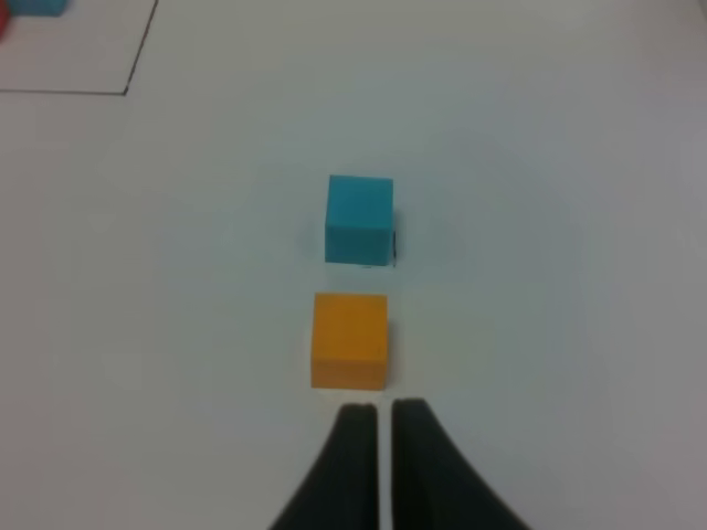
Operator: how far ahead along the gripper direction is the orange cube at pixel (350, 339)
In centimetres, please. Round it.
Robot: 22
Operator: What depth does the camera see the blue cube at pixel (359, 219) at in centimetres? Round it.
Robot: 41
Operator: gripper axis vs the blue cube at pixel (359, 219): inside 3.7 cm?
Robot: no
